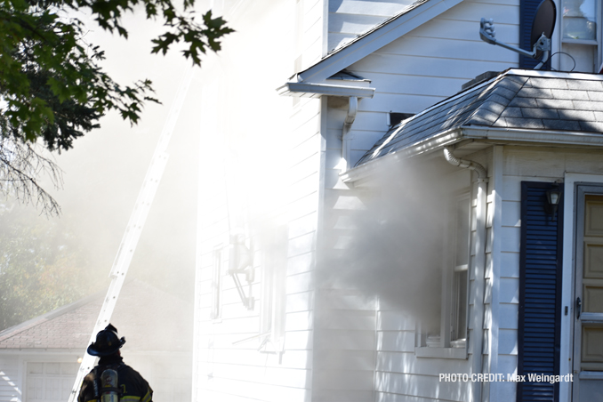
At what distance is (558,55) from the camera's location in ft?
63.1

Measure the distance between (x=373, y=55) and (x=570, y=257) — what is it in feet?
21.2

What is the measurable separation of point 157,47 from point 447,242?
6119 millimetres

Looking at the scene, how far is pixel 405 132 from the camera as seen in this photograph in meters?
16.5

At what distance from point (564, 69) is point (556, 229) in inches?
270

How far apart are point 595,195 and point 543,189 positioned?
1.54ft

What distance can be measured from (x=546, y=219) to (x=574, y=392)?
1577 millimetres

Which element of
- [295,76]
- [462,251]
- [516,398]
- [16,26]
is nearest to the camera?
[16,26]

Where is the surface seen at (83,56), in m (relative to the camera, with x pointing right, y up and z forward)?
(-1.60, 1.06, 10.74)

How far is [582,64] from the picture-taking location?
19.3 metres

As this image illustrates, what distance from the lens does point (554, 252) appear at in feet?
42.4

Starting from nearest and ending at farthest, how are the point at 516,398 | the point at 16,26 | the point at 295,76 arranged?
1. the point at 16,26
2. the point at 516,398
3. the point at 295,76

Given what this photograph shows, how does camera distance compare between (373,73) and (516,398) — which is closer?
(516,398)

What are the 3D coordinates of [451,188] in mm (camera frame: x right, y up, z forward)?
(1541, 123, 15055)

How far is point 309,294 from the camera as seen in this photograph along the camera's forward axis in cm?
1837

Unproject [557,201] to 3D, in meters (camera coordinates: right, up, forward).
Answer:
(2.25, 0.00, 12.91)

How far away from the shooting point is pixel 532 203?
13102 mm

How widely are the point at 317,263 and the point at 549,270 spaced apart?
5.52 metres

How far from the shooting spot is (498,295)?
12.7 meters

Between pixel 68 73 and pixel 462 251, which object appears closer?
pixel 68 73

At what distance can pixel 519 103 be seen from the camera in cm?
1316

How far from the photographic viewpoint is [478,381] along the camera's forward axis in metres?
12.7

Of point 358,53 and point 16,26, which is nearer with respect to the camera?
point 16,26
